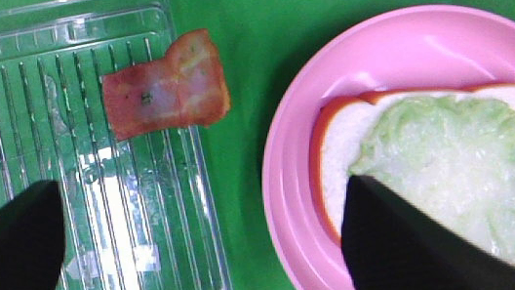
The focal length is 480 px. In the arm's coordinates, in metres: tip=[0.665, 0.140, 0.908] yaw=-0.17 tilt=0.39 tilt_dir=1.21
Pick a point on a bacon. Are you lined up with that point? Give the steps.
Bacon: pixel (177, 91)
Going straight down, the gripper lands at: (173, 140)
Error right in the image: about -0.001 m
Error up in the image: about 0.030 m
Image right, in the arm's axes = (cos(yaw), sin(yaw)) = (cos(-0.17), sin(-0.17)) = (0.986, -0.169)
Image up, in the arm's axes = (-sin(yaw), cos(yaw)) = (0.169, 0.986)
Move = error right * image right + error up * image up = -0.001 * (0.986, -0.169) + 0.030 * (0.169, 0.986) = (0.004, 0.030) m
Goal = tip + move = (0.665, 0.140) + (0.004, 0.030) = (0.669, 0.170) m
Length of the move = sqrt(0.004^2 + 0.030^2) = 0.030 m
Lined up (within 0.02 m)? 0.030 >= 0.02, so no
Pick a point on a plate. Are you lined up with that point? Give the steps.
Plate: pixel (419, 47)
Going straight down, the gripper lands at: (173, 140)
Error right in the image: about 0.153 m
Error up in the image: about 0.060 m
Image right, in the arm's axes = (cos(yaw), sin(yaw)) = (cos(-0.17), sin(-0.17)) = (0.986, -0.169)
Image up, in the arm's axes = (-sin(yaw), cos(yaw)) = (0.169, 0.986)
Move = error right * image right + error up * image up = 0.153 * (0.986, -0.169) + 0.060 * (0.169, 0.986) = (0.161, 0.033) m
Goal = tip + move = (0.665, 0.140) + (0.161, 0.033) = (0.826, 0.173) m
Length of the move = sqrt(0.161^2 + 0.033^2) = 0.164 m
Lined up (within 0.02 m)? 0.164 >= 0.02, so no
